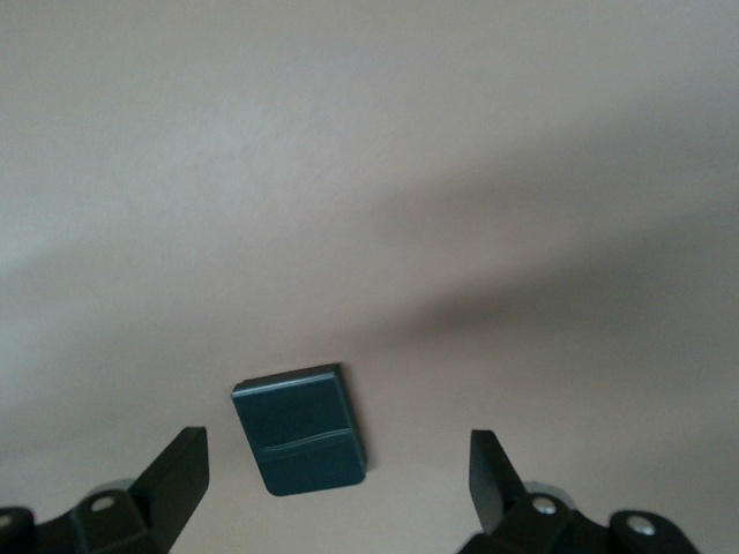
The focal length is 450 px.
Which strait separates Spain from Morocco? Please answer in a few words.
The Strait of Gibraltar
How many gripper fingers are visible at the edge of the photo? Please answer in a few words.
Two gripper fingers
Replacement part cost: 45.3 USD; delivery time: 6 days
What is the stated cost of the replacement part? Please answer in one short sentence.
The replacement part costs 45.3 USD.
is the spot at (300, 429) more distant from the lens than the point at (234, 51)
Yes.
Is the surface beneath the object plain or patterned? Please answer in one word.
Plain
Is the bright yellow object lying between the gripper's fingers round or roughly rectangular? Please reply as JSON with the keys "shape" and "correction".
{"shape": "roughly rectangular", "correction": "The object is dark teal, not bright yellow."}
